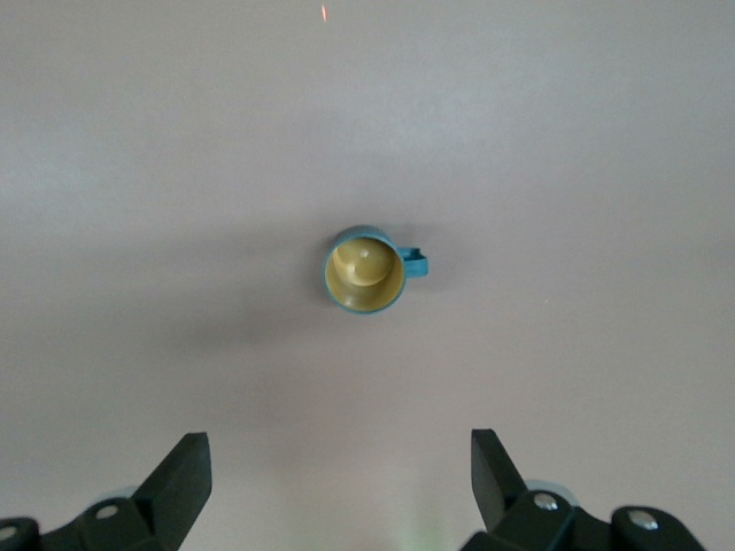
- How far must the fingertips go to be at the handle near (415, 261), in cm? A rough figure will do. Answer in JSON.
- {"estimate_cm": 30}
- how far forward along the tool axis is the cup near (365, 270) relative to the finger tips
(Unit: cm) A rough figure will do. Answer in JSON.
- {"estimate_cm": 35}
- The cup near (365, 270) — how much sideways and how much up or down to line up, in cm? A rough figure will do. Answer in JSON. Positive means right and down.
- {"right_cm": 1, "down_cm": -3}
